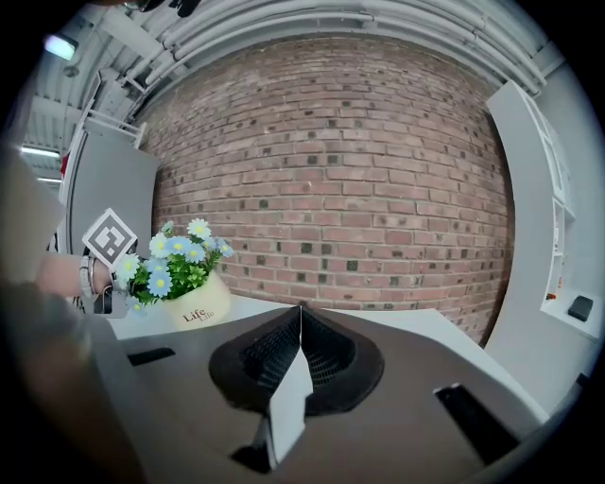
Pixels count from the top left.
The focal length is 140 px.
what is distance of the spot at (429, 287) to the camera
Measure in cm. 46.9 centimetres
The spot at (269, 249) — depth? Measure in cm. 57.8 centimetres
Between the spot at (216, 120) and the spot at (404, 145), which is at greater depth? the spot at (216, 120)
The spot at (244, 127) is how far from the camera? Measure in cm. 56.2 centimetres
